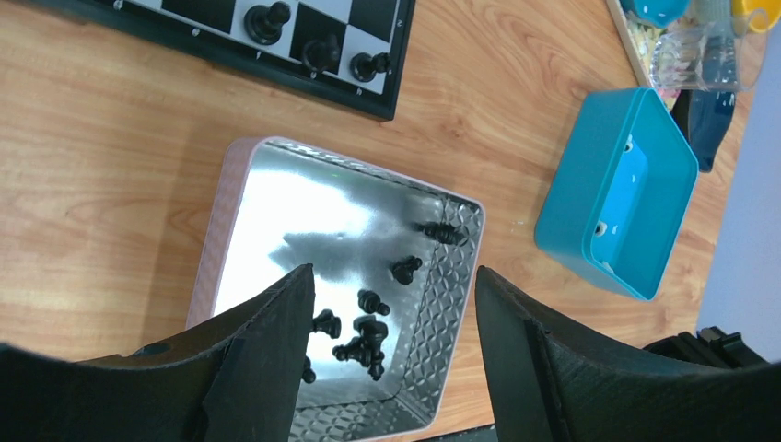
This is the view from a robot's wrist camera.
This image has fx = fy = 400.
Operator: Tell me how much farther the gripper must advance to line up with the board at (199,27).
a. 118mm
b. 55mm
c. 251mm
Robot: a
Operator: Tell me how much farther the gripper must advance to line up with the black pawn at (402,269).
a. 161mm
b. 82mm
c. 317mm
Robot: b
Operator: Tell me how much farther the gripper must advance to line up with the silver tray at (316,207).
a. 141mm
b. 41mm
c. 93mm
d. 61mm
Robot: c
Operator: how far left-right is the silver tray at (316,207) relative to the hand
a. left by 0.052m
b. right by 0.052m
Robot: a
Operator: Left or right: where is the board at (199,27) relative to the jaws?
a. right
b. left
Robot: b
